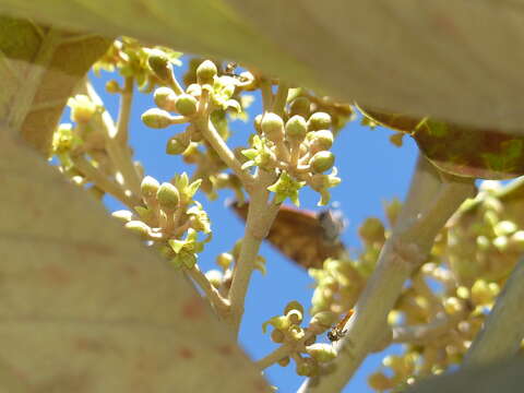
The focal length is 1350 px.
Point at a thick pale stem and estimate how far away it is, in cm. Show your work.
Pixel: (251, 246)
Endpoints: (235, 331), (269, 174)
Size in pixels = sqrt((269 - 235)^2 + (331 - 174)^2) = 161 px
Real size ≈ 2.8 cm
Depth = focal length * real size / size in pixels = 1350 * 2.8 / 161 = 23.5 cm
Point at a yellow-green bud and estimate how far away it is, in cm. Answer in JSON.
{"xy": [321, 352], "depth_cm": 23.0}
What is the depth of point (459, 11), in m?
0.147
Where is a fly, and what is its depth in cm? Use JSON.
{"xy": [340, 328], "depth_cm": 25.2}
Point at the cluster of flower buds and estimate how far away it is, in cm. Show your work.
Pixel: (295, 152)
Endpoints: (264, 114), (329, 200)
Size in pixels = sqrt((329 - 264)^2 + (200 - 114)^2) = 108 px
Real size ≈ 1.9 cm
Depth = focal length * real size / size in pixels = 1350 * 1.9 / 108 = 23.8 cm
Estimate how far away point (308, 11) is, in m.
0.143
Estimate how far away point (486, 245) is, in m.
0.311
